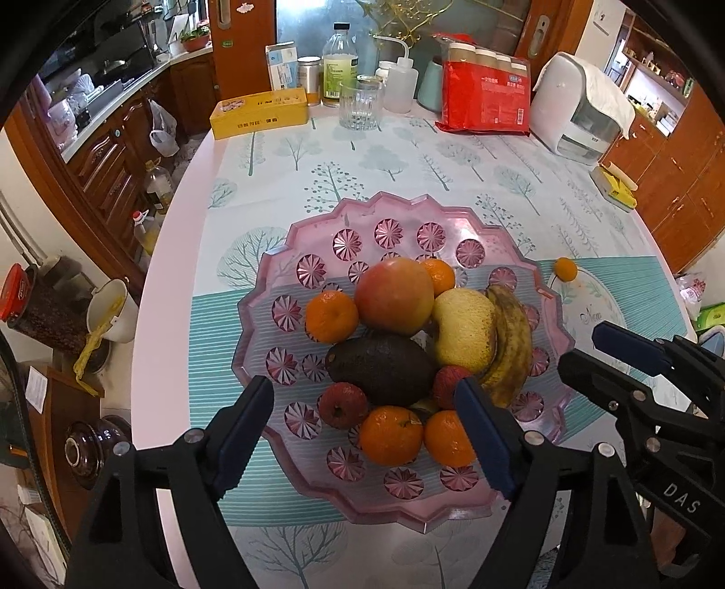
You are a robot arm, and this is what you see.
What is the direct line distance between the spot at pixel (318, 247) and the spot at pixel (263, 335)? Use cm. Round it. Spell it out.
nine centimetres
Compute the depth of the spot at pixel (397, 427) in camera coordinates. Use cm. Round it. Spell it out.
seventeen centimetres
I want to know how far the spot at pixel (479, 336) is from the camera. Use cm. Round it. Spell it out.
nineteen centimetres
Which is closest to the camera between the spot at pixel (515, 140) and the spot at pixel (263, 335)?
the spot at pixel (263, 335)
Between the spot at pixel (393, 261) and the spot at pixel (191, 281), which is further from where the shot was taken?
the spot at pixel (191, 281)
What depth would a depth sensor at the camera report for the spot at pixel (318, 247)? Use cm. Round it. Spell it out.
twenty-four centimetres
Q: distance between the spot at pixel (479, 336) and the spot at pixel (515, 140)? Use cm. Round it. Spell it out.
sixty centimetres
